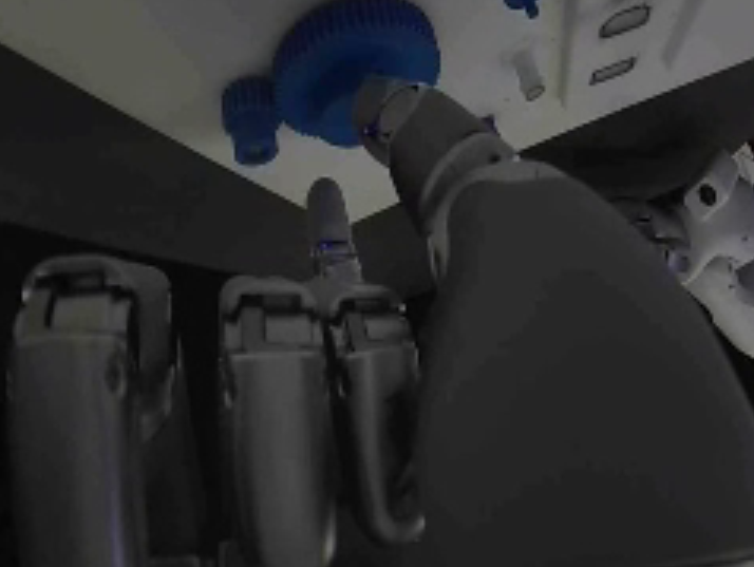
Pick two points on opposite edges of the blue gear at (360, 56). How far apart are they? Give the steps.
Real size ≈ 5.4 cm
Endpoints: (283, 118), (419, 10)
Size in pixels = √((419 - 283)² + (118 - 10)²) = 174 px
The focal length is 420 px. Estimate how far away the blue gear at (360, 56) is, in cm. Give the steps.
Distance from the camera = focal length · real size / size in pixels = 420 · 5.4 / 174 = 13.0 cm
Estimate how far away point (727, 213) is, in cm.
33.1
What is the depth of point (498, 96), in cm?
20.5
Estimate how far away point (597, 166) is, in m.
0.380
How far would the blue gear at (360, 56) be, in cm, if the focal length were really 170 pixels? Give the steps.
Distance from the camera = focal length · real size / size in pixels = 170 · 5.4 / 174 = 5.3 cm
